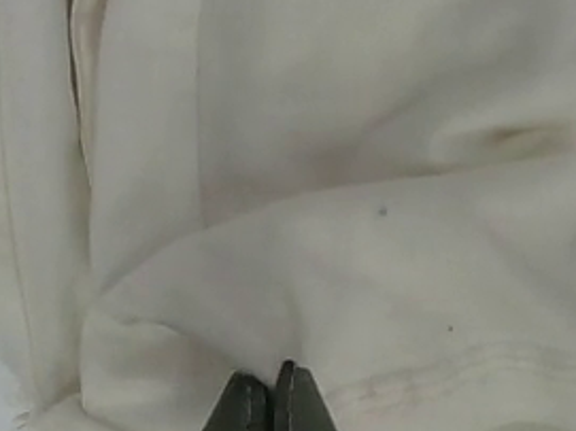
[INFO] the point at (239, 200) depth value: 17.7 centimetres
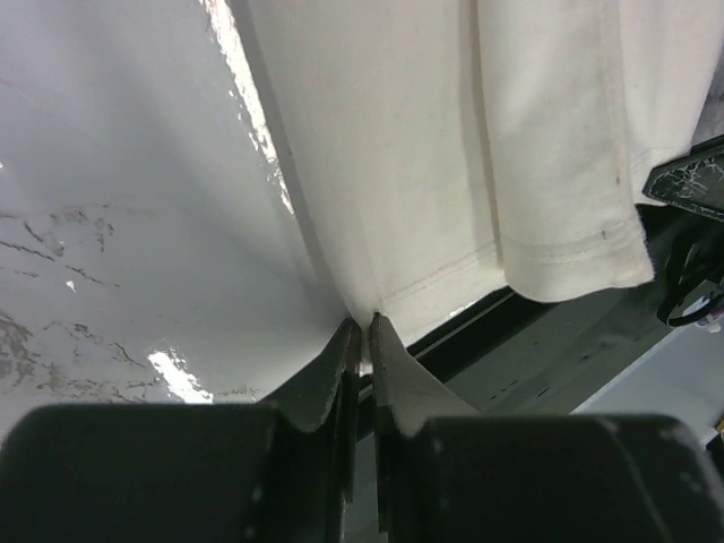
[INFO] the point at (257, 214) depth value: 11.3 centimetres
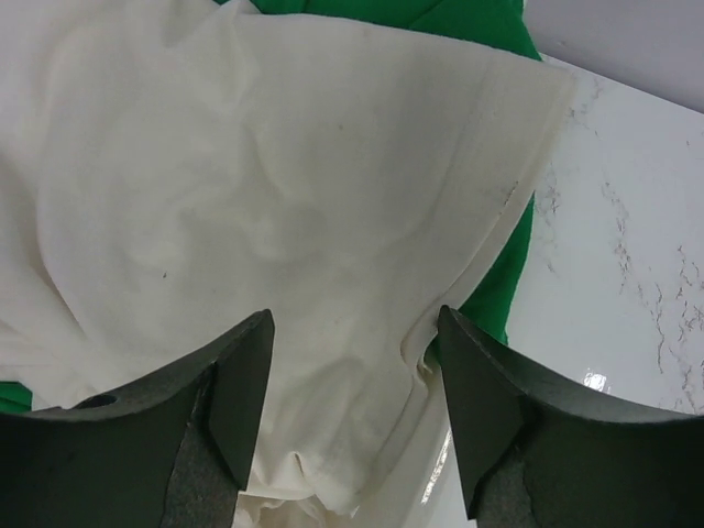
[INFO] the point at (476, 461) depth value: 10.1 centimetres
